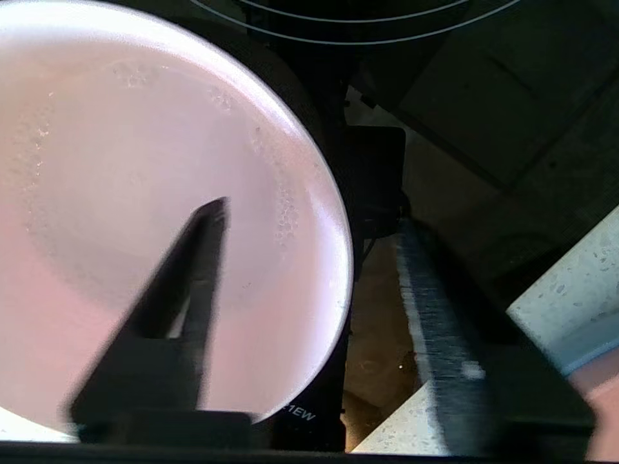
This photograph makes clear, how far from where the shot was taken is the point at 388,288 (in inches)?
7.00

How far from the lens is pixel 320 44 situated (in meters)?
0.139

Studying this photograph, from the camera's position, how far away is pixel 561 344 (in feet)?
0.568

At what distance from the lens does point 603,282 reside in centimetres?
17.1

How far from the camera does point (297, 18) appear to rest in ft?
0.446

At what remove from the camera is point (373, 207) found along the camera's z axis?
0.157 meters

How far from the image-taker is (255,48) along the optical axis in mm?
136

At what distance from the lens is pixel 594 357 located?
0.160 m

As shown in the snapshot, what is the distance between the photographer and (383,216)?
6.26 inches
